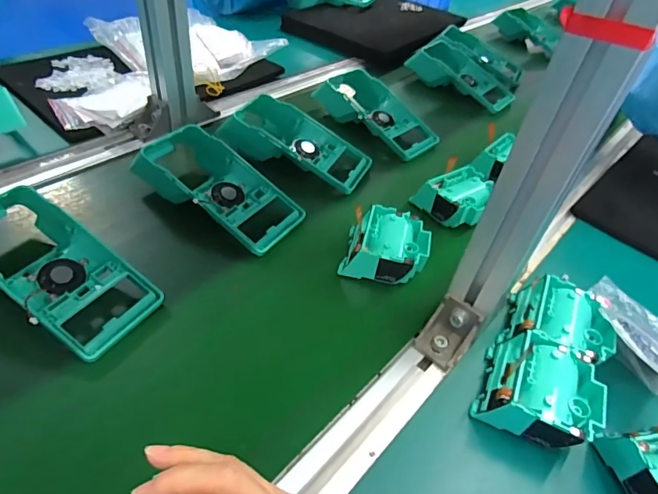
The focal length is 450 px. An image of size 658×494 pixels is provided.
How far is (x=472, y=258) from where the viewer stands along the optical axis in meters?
0.356

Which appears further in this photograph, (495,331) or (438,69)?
(438,69)

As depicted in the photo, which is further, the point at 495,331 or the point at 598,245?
the point at 598,245

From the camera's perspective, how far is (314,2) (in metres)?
0.983

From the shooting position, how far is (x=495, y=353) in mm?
380

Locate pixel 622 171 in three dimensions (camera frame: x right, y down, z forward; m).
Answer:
(0.403, -0.104, 0.624)

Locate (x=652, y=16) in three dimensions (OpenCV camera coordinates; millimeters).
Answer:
(155, -110, 217)

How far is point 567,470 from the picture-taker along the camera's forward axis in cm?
32.8

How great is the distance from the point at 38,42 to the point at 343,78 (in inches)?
70.34

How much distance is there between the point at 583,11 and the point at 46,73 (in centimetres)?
69.2

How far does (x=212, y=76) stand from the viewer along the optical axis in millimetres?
669

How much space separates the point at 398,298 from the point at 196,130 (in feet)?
0.973

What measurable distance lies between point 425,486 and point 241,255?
26.1 cm

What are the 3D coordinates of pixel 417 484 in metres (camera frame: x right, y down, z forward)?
(0.062, 0.165, 0.316)

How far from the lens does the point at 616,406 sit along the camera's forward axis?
37.4 cm

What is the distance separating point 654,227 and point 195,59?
66.8 centimetres

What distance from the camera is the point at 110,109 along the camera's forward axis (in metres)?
0.565

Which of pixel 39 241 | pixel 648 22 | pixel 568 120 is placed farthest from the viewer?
pixel 39 241

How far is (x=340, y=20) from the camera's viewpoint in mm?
916

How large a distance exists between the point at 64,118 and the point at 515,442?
59.1cm

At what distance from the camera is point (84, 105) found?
570 millimetres

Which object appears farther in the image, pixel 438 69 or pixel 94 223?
pixel 438 69

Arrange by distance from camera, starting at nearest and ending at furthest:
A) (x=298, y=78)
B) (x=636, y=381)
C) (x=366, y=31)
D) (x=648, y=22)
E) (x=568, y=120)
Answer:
(x=648, y=22) < (x=568, y=120) < (x=636, y=381) < (x=298, y=78) < (x=366, y=31)
